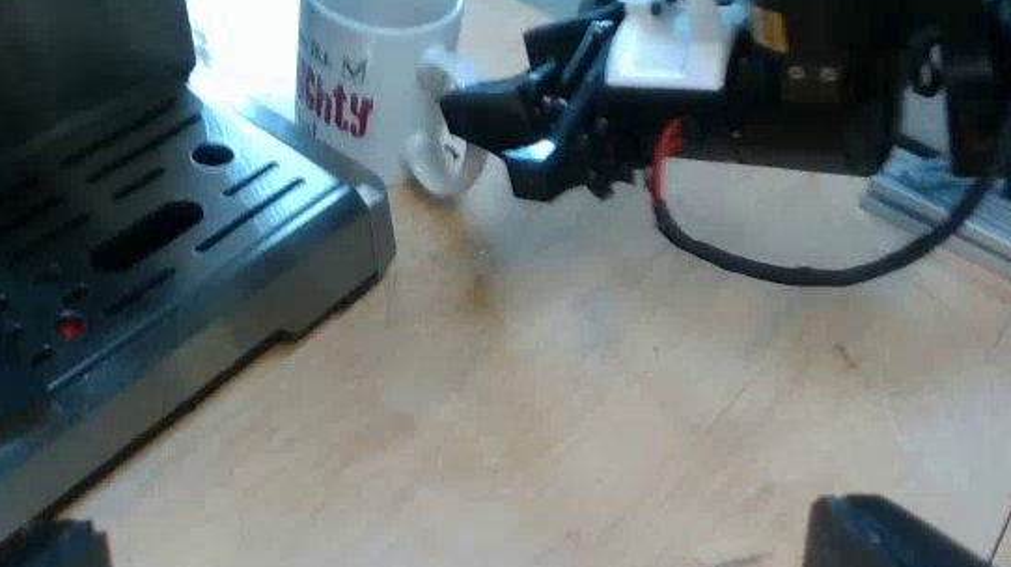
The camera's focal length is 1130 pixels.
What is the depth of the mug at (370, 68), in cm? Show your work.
Physical span ≈ 9.0 cm
Endpoints: (299, 65), (476, 74)
Apparent span = √((476 − 299)² + (74 − 65)²) = 177 px
Depth = focal length × physical span / apparent span = 1130 × 9.0 / 177 = 57.5 cm
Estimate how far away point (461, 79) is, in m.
0.528
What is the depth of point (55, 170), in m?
0.482
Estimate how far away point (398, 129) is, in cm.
56.5
